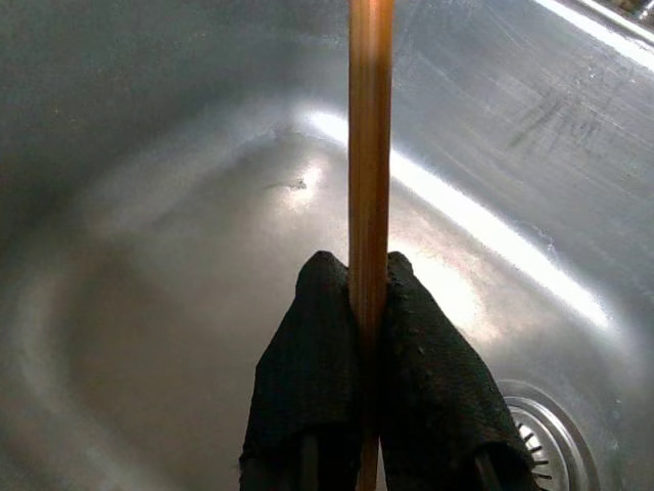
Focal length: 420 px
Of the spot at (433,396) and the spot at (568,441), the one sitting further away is the spot at (568,441).
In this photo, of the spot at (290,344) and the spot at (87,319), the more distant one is the spot at (87,319).
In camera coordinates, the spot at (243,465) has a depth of 0.06 metres.
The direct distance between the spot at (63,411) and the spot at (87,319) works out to 0.05 metres.
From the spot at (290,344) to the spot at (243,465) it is 0.02 metres.
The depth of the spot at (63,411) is 0.24 metres.
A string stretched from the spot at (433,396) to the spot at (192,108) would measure 0.31 metres.
